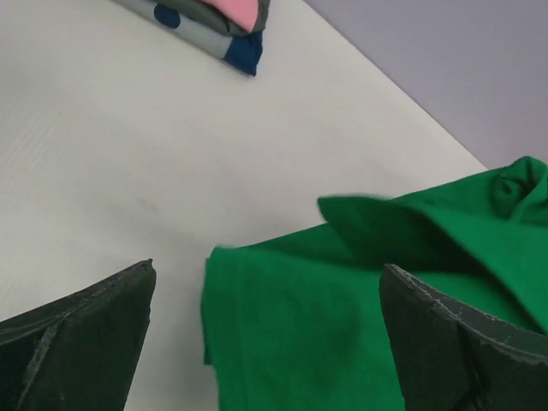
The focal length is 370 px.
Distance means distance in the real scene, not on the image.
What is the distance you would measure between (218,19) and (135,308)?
387mm

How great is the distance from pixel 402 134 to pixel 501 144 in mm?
239

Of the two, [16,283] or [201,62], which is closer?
[16,283]

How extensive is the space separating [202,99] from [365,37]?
0.326 metres

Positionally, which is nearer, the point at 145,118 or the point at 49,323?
the point at 49,323

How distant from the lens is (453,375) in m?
0.082

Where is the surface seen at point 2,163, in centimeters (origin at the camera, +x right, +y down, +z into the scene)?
(-23.3, -3.6, 32.2)

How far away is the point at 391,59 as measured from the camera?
2.048 ft

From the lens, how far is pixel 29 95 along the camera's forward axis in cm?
34.4

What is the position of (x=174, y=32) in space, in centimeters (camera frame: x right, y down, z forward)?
(-11.6, -20.2, 43.3)

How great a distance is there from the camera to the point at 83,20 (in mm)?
385

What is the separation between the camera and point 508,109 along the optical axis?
0.637 m

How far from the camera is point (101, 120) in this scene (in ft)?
1.222

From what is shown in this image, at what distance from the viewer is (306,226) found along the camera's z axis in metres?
0.479

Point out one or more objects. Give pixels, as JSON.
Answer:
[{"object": "green cloth", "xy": [304, 325]}]

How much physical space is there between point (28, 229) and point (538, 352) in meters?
0.365

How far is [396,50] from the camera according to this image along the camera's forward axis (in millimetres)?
607

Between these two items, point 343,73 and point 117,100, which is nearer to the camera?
point 117,100
